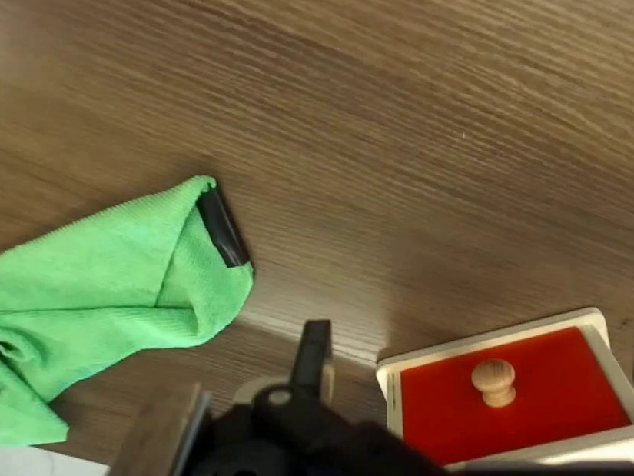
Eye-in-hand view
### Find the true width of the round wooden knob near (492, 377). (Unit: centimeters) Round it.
About 2 cm.

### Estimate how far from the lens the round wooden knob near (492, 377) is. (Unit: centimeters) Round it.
About 30 cm.

